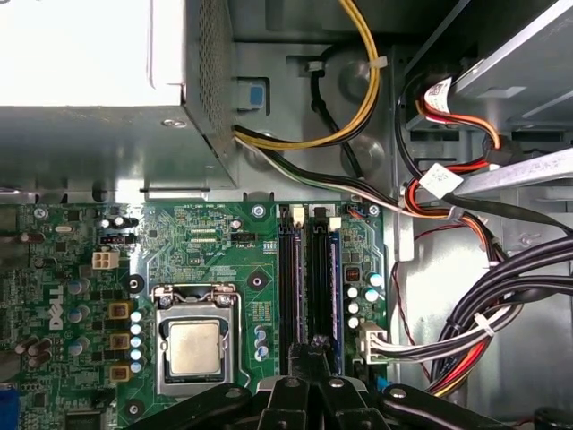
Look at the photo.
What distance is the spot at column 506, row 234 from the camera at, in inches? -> 7.3 in
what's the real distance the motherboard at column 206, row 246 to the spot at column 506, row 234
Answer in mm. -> 169 mm
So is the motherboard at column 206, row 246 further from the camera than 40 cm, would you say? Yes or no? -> no
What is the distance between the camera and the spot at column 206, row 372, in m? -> 0.211 m
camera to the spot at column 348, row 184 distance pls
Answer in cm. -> 22.1 cm
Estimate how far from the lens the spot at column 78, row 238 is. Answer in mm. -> 216 mm
